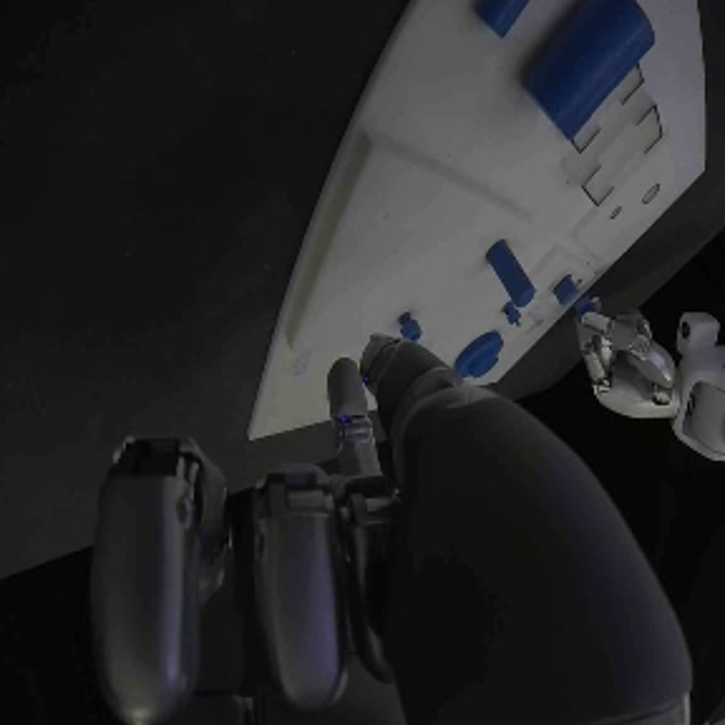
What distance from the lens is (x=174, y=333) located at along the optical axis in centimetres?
16.5

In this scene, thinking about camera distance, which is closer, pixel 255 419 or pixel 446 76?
pixel 446 76

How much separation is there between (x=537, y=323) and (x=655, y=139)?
0.779 ft

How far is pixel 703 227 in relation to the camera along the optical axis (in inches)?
15.30

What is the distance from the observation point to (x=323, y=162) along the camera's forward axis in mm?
142

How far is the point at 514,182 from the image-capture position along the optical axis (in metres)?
0.183

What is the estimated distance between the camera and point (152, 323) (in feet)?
0.505

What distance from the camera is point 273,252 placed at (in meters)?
0.164

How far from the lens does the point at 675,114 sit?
0.163m

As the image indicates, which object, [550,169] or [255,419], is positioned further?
[255,419]

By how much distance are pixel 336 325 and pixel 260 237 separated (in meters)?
0.060

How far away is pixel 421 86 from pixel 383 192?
1.55 inches

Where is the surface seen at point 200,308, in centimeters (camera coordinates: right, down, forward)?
(-8.2, -2.4, 16.4)

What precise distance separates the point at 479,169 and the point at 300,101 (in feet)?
0.322

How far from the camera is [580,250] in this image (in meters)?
0.277

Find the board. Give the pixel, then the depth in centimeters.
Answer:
(439, 169), 15.1 centimeters

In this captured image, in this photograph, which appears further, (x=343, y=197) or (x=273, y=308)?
(x=273, y=308)

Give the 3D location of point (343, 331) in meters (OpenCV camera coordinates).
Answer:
(-0.011, -0.015, 0.203)
